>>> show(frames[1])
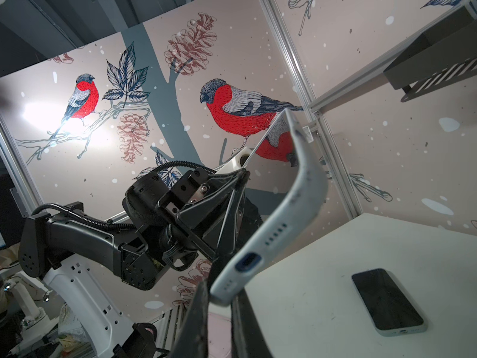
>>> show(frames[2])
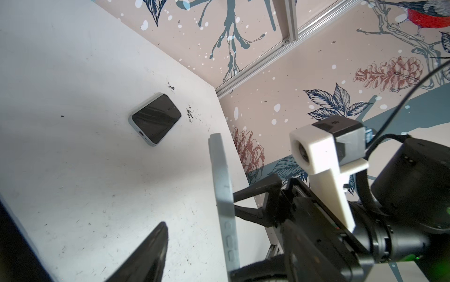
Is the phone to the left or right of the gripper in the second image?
left

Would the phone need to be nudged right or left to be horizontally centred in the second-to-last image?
left

